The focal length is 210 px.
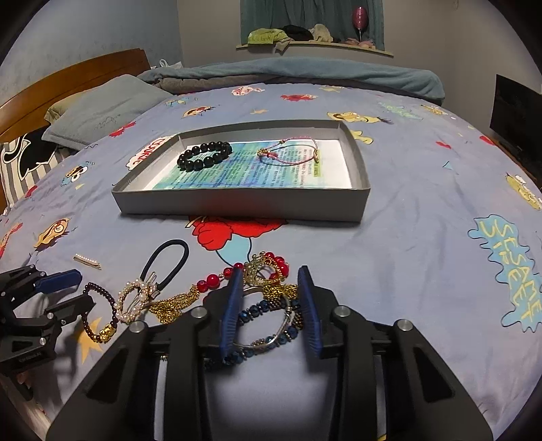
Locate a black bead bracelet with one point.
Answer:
(205,155)

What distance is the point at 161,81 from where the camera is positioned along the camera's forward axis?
95.6 centimetres

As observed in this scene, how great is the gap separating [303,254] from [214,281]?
7.0cm

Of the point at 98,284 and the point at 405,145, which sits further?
the point at 405,145

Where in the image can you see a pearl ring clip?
[135,300]

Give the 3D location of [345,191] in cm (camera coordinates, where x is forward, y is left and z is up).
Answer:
(15.5, -6.0, 2.4)

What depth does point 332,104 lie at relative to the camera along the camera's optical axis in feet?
1.701

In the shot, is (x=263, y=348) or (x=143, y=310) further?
(x=143, y=310)

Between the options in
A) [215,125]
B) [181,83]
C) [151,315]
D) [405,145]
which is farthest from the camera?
[181,83]

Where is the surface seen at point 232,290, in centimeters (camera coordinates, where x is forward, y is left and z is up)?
(9.5, 1.7, -3.3)

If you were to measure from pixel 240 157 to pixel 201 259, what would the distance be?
0.184 metres

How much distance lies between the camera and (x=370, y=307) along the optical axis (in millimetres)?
114

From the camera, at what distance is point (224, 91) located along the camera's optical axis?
81.9cm

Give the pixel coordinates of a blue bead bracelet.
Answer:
(267, 325)

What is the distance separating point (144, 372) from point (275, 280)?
103 mm

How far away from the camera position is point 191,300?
134 mm

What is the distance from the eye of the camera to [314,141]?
28.6cm

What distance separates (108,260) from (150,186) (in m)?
0.137

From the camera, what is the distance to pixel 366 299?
0.119 metres

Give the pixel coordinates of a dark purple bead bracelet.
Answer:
[98,313]

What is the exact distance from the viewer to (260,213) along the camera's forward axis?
186mm

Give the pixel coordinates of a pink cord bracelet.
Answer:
(288, 152)

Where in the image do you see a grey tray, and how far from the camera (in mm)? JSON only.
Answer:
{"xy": [244, 207], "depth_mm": 185}
